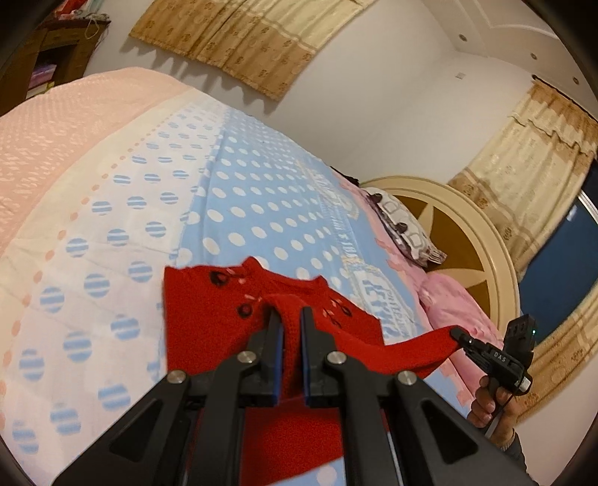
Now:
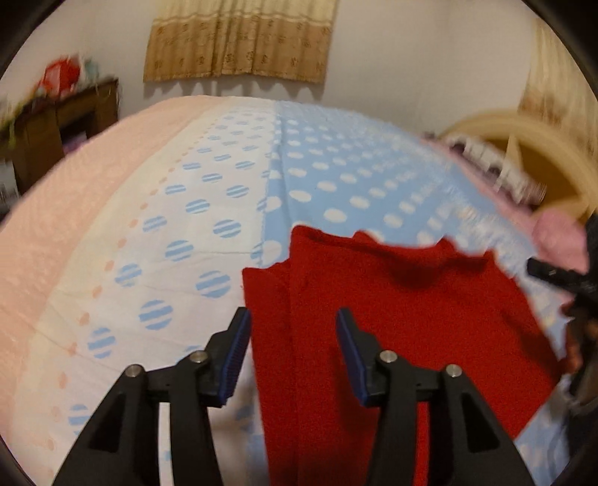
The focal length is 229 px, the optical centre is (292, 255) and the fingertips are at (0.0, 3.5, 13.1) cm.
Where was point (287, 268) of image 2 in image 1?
[196, 274]
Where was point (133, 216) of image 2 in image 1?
[85, 194]
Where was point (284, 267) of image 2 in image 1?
[194, 272]
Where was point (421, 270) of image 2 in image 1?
[293, 300]
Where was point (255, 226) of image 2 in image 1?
[176, 233]
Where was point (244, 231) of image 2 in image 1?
[167, 234]
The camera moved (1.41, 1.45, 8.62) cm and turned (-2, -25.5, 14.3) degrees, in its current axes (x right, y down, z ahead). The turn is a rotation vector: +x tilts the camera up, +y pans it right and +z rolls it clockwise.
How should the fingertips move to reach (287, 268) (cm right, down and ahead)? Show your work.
In image 1: (196, 274)
Lens distortion: too large to triangulate
Estimated depth ≈ 19.8 cm
Right of the camera = (x - centre x) × depth / focal length = (287 - 292) × 19.8 / 229 = -0.4 cm
Down from the camera = (y - centre y) × depth / focal length = (268 - 255) × 19.8 / 229 = 1.1 cm
From the fingertips = (right, down, depth) - fingertips = (-0.4, 1.1, 19.8) - (0.0, 3.5, 13.1) = (-0.4, -2.4, 6.7) cm
Would closing now pinch that exact spot? no
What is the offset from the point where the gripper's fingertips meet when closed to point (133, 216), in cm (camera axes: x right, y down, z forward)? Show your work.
In image 1: (85, 194)
Lens distortion: too large to triangulate
Estimated depth ≈ 23.4 cm
Right of the camera ≈ -19.9 cm
Down from the camera ≈ -4.9 cm
From the fingertips = (right, down, depth) - fingertips = (-19.9, -4.9, 23.4) - (0.0, 3.5, 13.1) = (-19.9, -8.4, 10.3) cm
Would closing now pinch that exact spot? no
